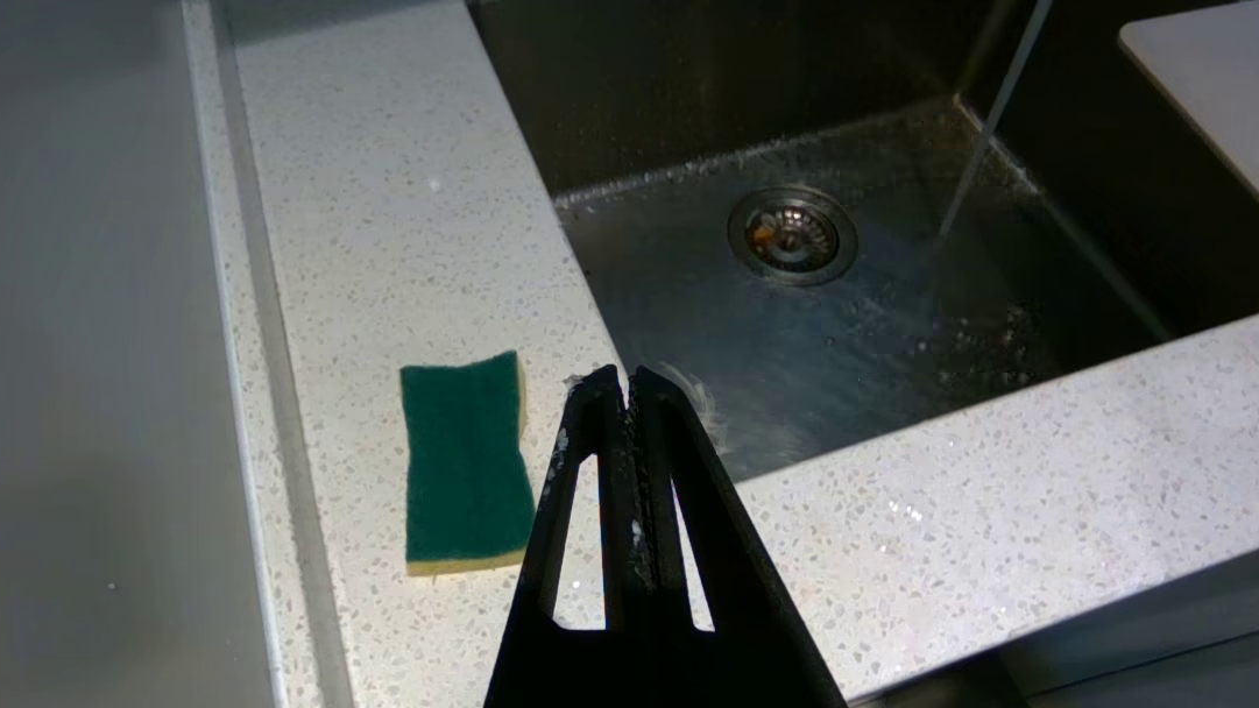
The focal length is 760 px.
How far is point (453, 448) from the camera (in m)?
0.343
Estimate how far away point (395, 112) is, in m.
0.454
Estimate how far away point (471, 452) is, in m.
0.340
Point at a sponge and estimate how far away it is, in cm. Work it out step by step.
Pixel: (465, 464)
Edge pixels: (408, 469), (523, 458)
Size in pixels = sqrt((523 - 408)^2 + (469 - 458)^2) = 116 px
Physical size ≈ 5.3 cm
Distance = focal length * physical size / size in pixels = 760 * 5.3 / 116 = 34.7 cm
